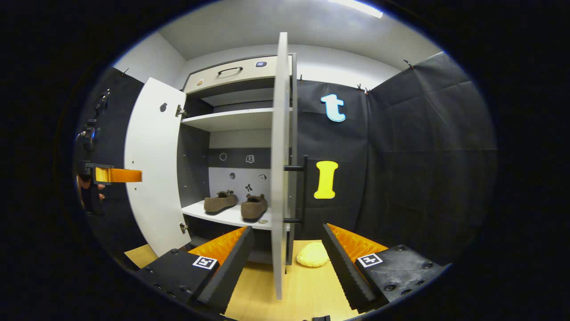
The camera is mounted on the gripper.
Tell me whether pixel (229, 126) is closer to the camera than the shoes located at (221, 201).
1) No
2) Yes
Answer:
1) No
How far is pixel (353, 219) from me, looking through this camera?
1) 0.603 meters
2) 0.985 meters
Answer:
2) 0.985 meters
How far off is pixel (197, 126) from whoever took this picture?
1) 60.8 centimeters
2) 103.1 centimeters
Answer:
1) 60.8 centimeters
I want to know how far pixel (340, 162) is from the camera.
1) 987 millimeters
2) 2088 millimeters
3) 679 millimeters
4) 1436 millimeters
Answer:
1) 987 millimeters
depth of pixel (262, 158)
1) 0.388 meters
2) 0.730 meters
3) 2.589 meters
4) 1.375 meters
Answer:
2) 0.730 meters
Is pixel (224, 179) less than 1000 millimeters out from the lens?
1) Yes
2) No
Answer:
1) Yes
